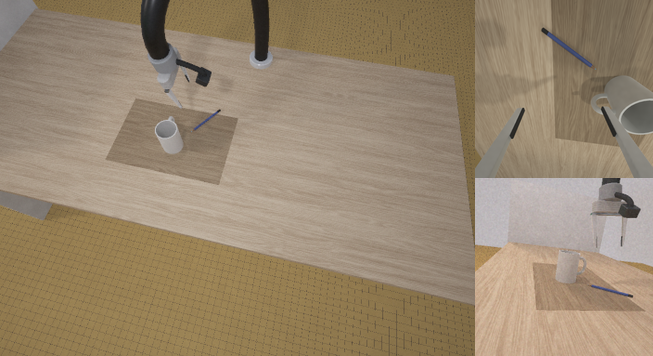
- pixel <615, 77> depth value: 21 centimetres
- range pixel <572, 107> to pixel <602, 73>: 12 centimetres
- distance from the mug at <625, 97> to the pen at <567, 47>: 14 centimetres
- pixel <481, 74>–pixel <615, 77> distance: 33 centimetres
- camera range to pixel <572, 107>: 27 centimetres
